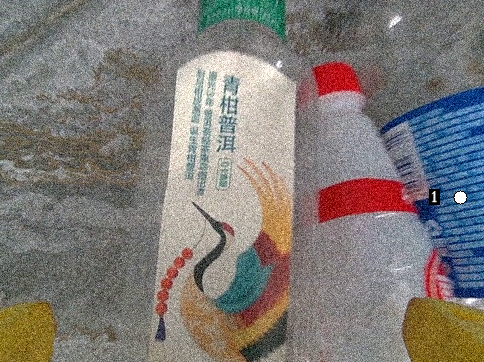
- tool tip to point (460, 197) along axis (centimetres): 5.0
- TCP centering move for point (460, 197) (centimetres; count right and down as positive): 8.9, -1.2
